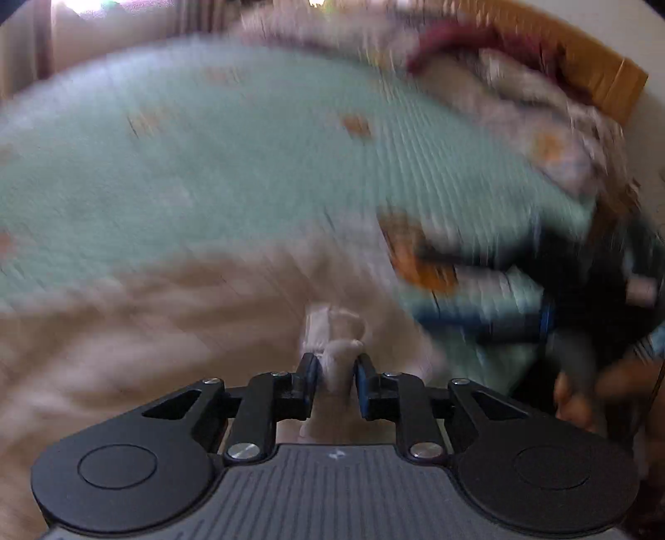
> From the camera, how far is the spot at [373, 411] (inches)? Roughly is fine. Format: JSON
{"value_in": 4}
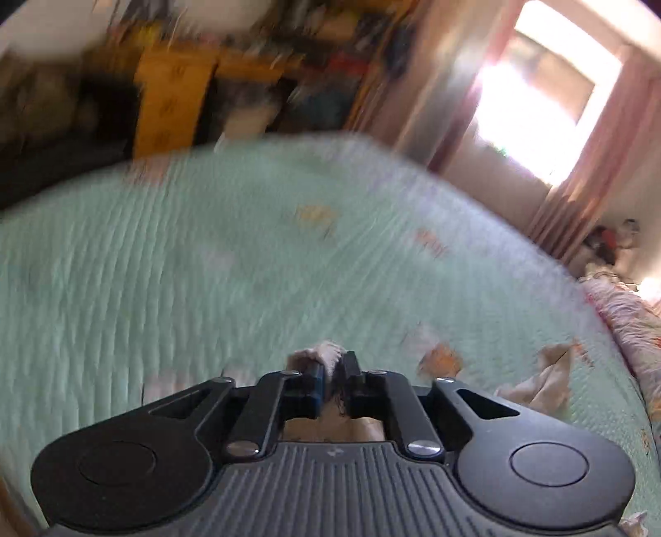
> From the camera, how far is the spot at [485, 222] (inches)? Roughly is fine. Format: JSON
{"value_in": 48}
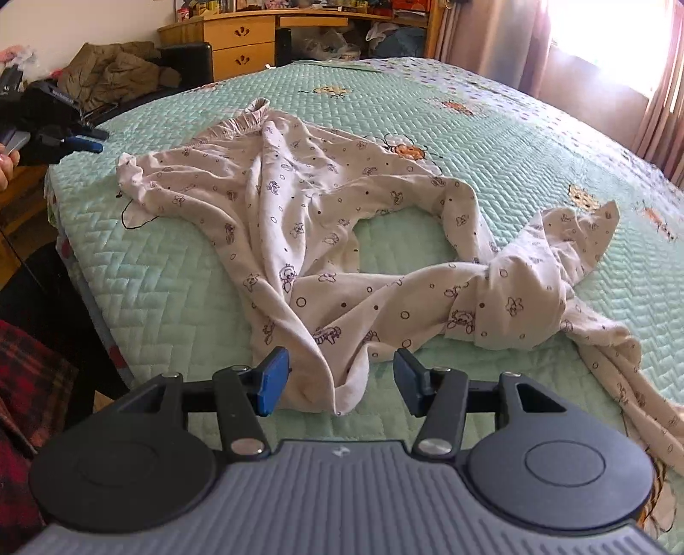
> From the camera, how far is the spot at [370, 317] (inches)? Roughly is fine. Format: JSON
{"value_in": 9}
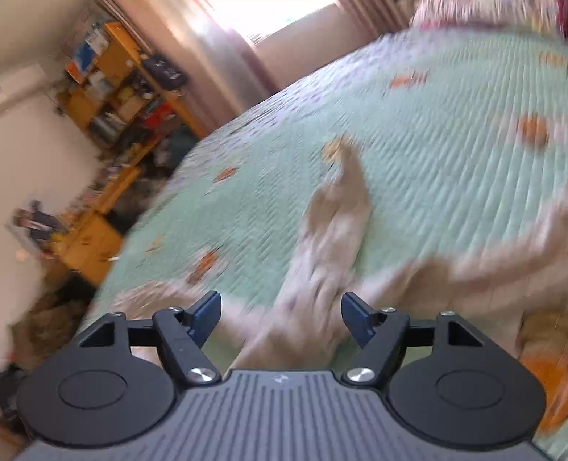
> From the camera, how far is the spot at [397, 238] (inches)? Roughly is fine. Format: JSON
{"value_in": 11}
